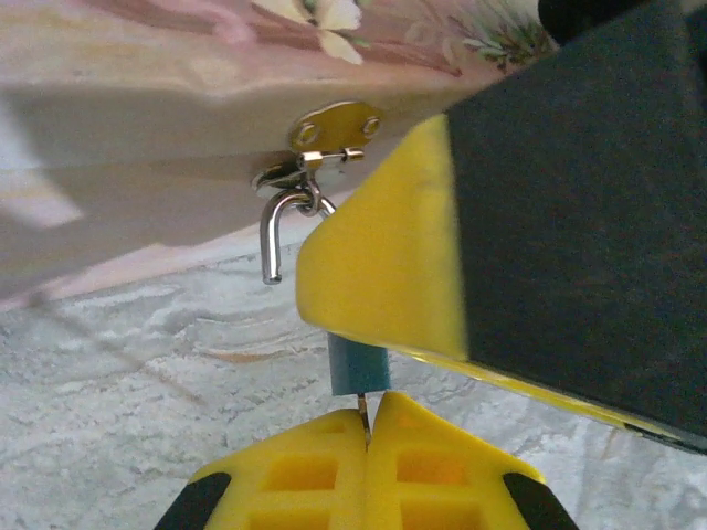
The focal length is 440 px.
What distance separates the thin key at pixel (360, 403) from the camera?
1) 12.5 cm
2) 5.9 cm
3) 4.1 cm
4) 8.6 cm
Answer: 4
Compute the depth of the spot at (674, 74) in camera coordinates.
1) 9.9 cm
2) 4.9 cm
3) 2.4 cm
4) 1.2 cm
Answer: 2
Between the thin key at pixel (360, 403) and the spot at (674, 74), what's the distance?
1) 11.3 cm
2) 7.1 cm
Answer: 2
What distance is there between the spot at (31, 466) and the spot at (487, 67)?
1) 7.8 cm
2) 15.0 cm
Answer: 2
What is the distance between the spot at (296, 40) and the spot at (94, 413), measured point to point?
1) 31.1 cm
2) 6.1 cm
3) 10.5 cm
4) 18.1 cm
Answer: 3
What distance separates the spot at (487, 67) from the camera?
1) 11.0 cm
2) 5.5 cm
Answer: 1
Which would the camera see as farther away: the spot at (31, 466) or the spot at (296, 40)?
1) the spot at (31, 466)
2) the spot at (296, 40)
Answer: 1
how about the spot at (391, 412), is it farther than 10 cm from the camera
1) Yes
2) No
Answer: 2
